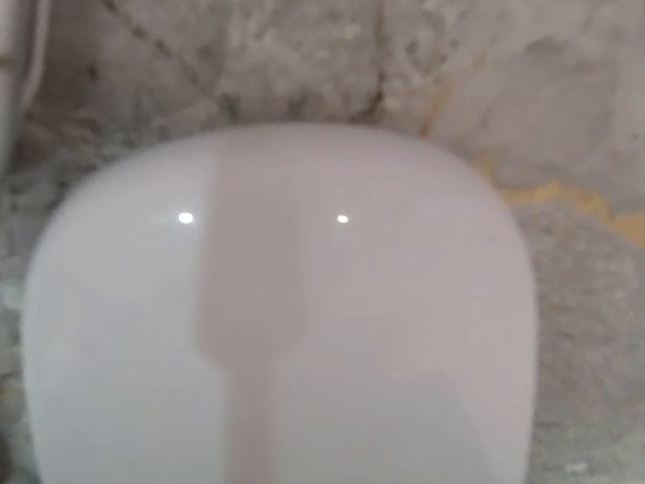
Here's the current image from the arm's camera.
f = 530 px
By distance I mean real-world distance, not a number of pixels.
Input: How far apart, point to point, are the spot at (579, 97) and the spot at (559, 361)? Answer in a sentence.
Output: The spot at (579, 97) and the spot at (559, 361) are 4.0 cm apart.
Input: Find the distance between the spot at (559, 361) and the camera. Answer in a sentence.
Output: The distance between the camera and the spot at (559, 361) comes out to 8.7 cm.
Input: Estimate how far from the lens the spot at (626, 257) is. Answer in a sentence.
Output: The range from the camera to the spot at (626, 257) is 7.8 cm.
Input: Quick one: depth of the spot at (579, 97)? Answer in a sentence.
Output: From the viewpoint of this photo, the spot at (579, 97) is 6.4 cm away.
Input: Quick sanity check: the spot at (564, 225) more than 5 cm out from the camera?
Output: Yep.
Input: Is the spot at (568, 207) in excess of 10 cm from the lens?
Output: Nope.
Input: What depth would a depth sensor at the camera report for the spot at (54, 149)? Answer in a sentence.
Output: Along the camera's viewing axis, the spot at (54, 149) is 5.7 cm out.
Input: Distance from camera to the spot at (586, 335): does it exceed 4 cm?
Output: Yep.
